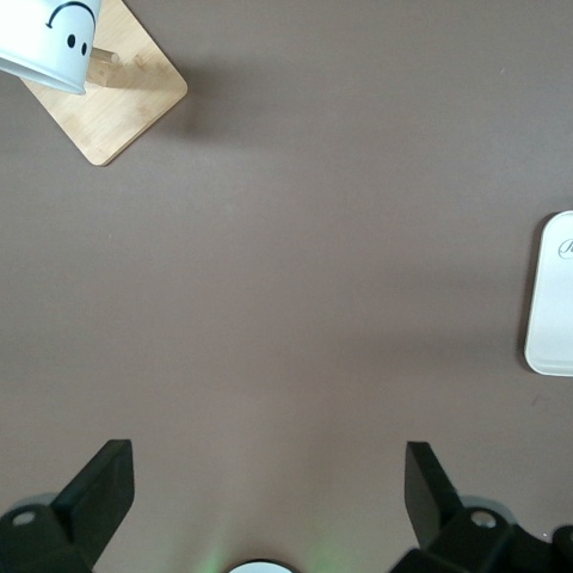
Where does the white smiley cup sit relative to the end effector, in its frame, along all three axes? Round it. Answer in a sentence.

The gripper-frame move from the fingertips to the white smiley cup is 17 cm to the left, 22 cm up and 17 cm forward.

